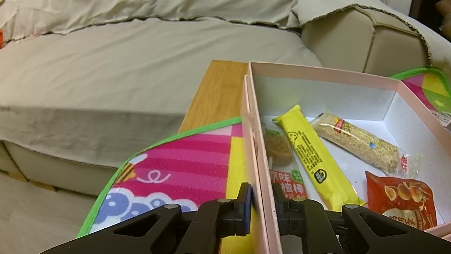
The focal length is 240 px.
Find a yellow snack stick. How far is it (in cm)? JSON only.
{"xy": [310, 153], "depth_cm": 21.9}
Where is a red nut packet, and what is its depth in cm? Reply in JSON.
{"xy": [404, 202], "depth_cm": 18.2}
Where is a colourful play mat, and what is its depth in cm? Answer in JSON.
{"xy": [180, 173], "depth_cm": 19.9}
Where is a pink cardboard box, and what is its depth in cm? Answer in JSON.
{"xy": [326, 75], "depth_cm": 25.6}
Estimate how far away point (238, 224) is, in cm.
9.2
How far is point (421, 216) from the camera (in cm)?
17.3
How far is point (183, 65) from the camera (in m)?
0.538
